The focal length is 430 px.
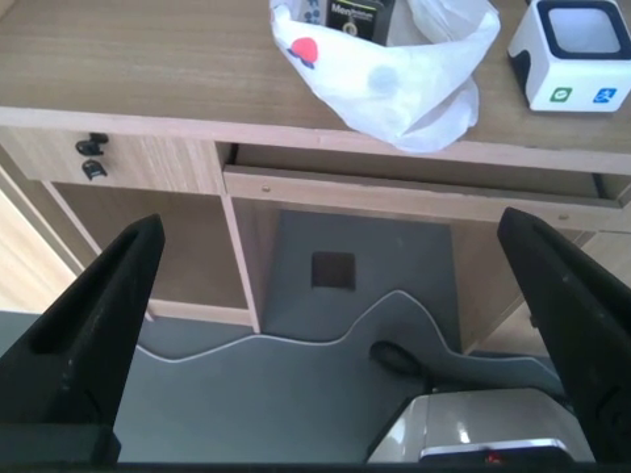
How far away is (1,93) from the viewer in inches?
19.23

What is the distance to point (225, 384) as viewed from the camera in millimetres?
1014

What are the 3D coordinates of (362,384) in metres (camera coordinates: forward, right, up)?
(1.028, 0.108, -0.346)

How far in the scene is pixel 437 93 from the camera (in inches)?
16.87

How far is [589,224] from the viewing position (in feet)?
1.934

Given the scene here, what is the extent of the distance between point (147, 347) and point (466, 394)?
728mm

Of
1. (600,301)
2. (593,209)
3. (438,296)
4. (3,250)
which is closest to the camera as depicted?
(600,301)

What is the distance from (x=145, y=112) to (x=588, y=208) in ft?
1.778

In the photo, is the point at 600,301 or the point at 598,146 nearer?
the point at 600,301

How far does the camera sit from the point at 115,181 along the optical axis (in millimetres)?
590

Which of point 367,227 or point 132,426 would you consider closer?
point 132,426

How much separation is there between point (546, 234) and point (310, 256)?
109.9cm

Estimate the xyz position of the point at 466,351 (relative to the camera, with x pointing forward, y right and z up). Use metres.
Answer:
(1.057, 0.355, -0.273)

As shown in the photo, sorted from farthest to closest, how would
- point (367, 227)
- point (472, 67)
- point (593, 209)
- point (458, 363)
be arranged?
point (367, 227), point (458, 363), point (593, 209), point (472, 67)

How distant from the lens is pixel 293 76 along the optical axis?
52.1 cm

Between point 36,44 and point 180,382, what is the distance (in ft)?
2.470

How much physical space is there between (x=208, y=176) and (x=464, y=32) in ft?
1.138

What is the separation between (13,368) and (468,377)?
3.606 ft

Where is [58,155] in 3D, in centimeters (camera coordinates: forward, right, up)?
(55.7, -33.6, 10.6)

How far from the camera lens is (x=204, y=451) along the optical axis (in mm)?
930

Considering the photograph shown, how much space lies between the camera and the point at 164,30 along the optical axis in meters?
0.567

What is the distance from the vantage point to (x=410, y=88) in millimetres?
410

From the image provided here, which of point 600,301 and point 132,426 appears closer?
point 600,301
